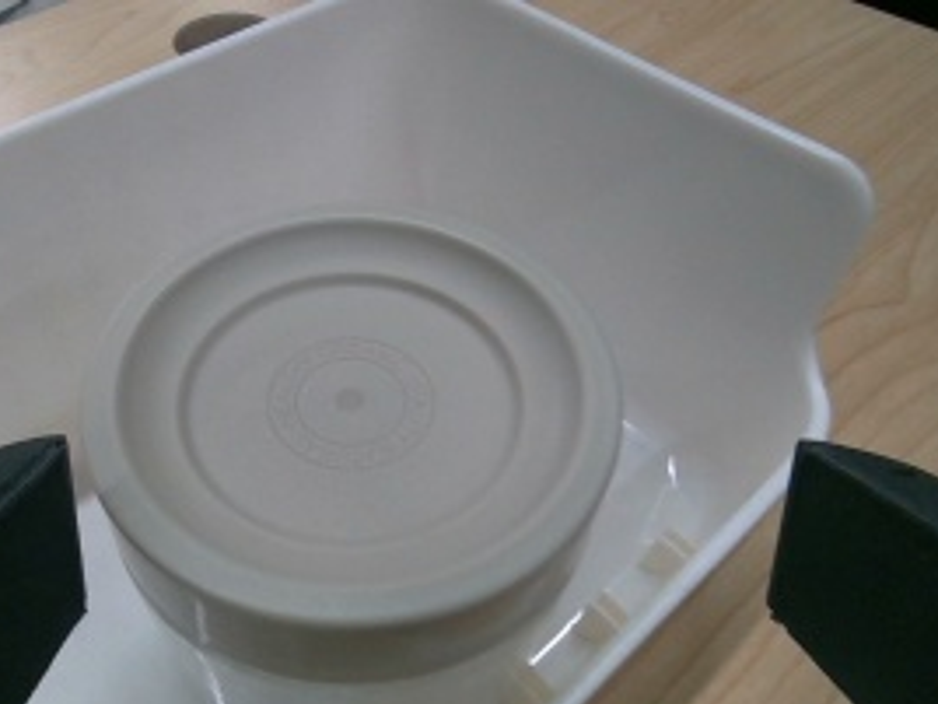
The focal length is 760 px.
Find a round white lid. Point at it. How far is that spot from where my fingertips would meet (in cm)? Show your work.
Where the fingertips would meet: pixel (425, 471), depth: about 11.4 cm
Round white lid: pixel (351, 387), depth: about 11.8 cm
Forward = object depth - fingertip depth = 11.8 - 11.4 = 0.4 cm
Right of the fingertips: about -1.1 cm
Down from the fingertips: about -1.3 cm
Total distance = sqrt(forward^2 + right^2 + down^2) = sqrt(0.4^2 + (-1.1)^2 + (-1.3)^2) = 1.7 cm
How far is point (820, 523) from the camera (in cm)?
8.6
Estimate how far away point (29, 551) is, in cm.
8.0
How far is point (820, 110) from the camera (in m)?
0.317
